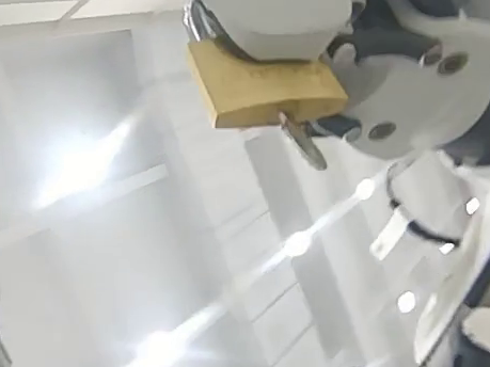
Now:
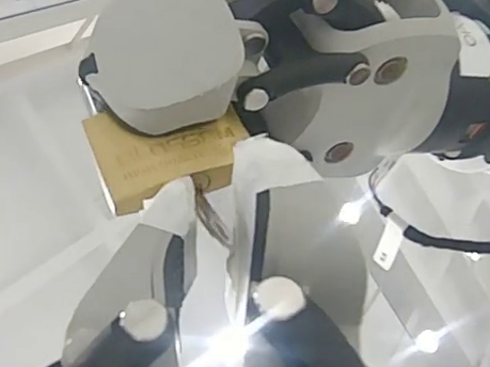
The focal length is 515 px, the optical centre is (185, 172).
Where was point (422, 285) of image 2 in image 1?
[351, 323]
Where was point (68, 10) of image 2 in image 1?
out of view
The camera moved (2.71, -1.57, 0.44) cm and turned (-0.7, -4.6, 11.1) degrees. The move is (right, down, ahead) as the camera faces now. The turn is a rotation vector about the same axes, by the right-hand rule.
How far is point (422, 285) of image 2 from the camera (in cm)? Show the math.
Same point in image 1: (351, 323)
Lens distortion: small
Corrected for the turn = (351, 323) rotated by (0.7, 4.6, -11.1) degrees = (424, 281)
Parallax in y = 281 - 285 = -4 px, too small to triangulate
Depth ≈ 449.8 cm
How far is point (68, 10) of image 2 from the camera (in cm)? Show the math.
Same point in image 1: out of view, so can't triangulate
Depth ≈ 346.6 cm
